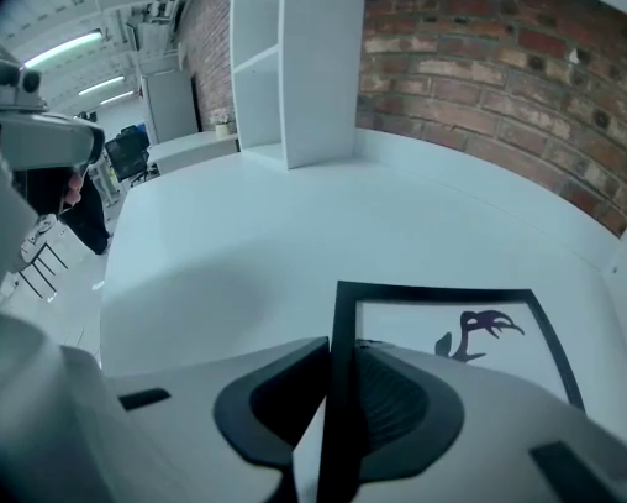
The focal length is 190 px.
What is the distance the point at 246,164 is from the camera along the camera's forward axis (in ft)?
1.46

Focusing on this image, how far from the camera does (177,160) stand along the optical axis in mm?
864

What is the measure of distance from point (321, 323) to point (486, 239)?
0.825 feet

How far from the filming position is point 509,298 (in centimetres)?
12.0

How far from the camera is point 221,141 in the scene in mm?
970

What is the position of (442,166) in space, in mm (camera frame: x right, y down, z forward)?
(277, -188, 324)

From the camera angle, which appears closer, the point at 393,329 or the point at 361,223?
the point at 393,329

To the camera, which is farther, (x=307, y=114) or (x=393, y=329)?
(x=307, y=114)

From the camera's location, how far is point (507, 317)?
0.11 m

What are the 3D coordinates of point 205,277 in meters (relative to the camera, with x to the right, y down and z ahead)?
(-0.103, 0.025, 0.169)

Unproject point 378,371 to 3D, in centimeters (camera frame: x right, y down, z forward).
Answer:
(3.0, 6.0, 8.0)

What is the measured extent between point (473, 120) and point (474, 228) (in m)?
0.30

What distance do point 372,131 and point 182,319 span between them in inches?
20.92

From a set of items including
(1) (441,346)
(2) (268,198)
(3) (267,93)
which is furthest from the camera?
(3) (267,93)

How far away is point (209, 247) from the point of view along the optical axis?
0.20 m

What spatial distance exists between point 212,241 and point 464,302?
26.8 cm

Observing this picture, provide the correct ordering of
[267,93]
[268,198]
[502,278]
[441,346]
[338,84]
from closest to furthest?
1. [441,346]
2. [502,278]
3. [268,198]
4. [338,84]
5. [267,93]

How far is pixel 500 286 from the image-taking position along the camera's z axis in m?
0.13

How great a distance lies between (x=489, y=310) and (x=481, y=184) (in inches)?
12.09

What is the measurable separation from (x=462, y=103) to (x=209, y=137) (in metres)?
1.50

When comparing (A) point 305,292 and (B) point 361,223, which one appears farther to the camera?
(B) point 361,223

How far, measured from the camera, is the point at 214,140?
1.01 meters

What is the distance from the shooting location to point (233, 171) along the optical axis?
0.41 meters
